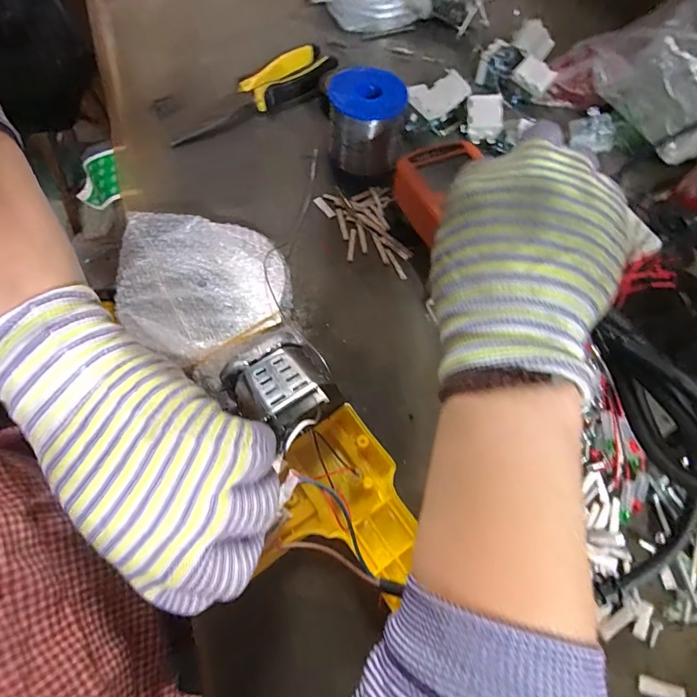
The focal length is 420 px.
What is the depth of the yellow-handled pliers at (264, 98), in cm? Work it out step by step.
Edge pixels: (174, 140), (323, 76)
Actual size across the view ≈ 16.1 cm
Size in pixels = √((323 − 174)² + (140 − 76)²) = 162 px
Distance from the camera = focal length × actual size ÷ size in pixels = 420 × 16.1 ÷ 162 = 41.7 cm
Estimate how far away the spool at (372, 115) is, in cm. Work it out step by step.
Edge pixels: (366, 67), (366, 177)
Actual size across the view ≈ 9.9 cm
Size in pixels = 177 − 67 = 110 px
Distance from the camera = focal length × actual size ÷ size in pixels = 420 × 9.9 ÷ 110 = 37.8 cm
